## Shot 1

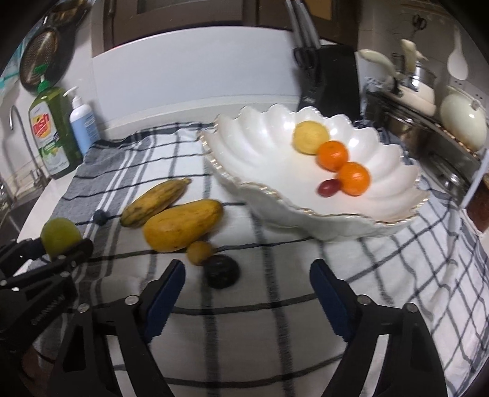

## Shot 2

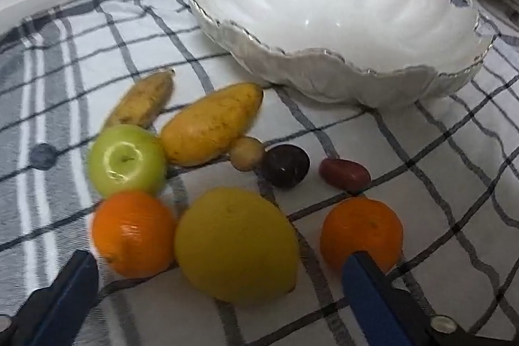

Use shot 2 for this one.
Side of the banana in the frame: left.
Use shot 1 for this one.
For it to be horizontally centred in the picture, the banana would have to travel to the right.
